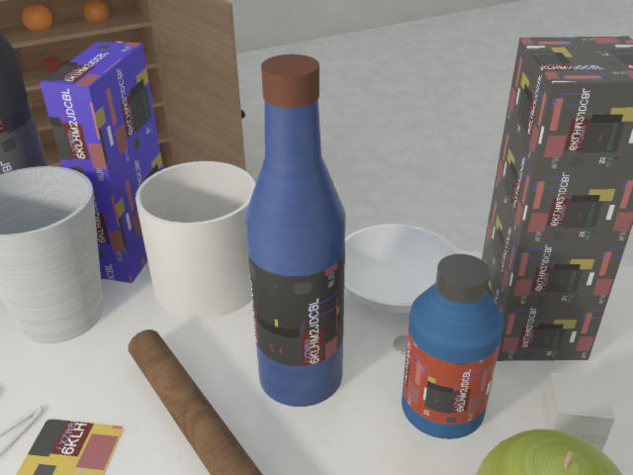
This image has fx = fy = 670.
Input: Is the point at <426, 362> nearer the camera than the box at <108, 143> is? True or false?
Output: True.
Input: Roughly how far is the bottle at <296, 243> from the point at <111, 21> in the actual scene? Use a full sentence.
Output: Measured point to point, the bottle at <296, 243> and the point at <111, 21> are 1925 millimeters apart.
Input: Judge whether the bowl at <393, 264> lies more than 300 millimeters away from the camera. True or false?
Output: True.
